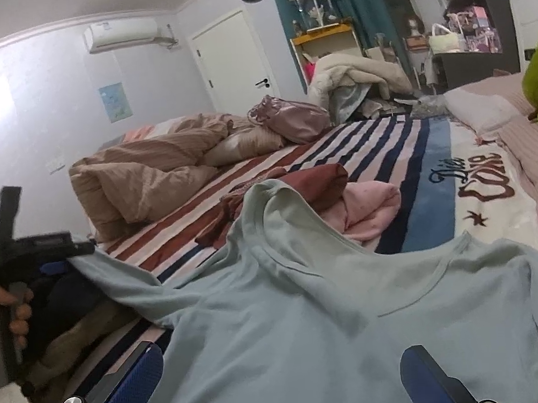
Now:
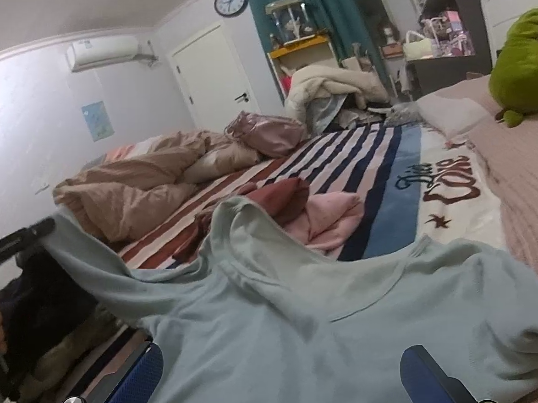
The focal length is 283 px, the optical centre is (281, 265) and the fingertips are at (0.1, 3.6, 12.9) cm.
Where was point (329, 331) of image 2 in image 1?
[377, 327]
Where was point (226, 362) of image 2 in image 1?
[258, 357]
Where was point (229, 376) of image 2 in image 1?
[263, 373]
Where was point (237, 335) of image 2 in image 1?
[270, 329]
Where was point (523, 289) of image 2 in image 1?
out of view
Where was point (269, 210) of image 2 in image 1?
[306, 196]
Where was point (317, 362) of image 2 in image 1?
[363, 361]
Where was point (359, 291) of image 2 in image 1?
[402, 287]
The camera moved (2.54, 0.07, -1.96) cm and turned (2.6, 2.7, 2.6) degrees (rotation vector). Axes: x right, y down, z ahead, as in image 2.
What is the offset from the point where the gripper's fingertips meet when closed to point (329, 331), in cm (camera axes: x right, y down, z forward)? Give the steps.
Same point in image 1: (377, 327)
Lens distortion: too large to triangulate
Estimated depth ≈ 21.6 cm
Right of the camera ≈ 3.8 cm
Down from the camera ≈ 5.2 cm
Offset = (right, down, depth) - fingertips = (3.8, 5.2, 21.6) - (0.1, 3.6, 12.9) = (3.7, 1.6, 8.7) cm
Between the fingers? no
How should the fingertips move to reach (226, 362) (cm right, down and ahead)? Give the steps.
Same point in image 1: (258, 357)
Lens distortion: too large to triangulate
Estimated depth ≈ 24.4 cm
Right of the camera ≈ -5.0 cm
Down from the camera ≈ 8.8 cm
Offset = (right, down, depth) - fingertips = (-5.0, 8.8, 24.4) - (0.1, 3.6, 12.9) = (-5.1, 5.2, 11.5) cm
Between the fingers? no
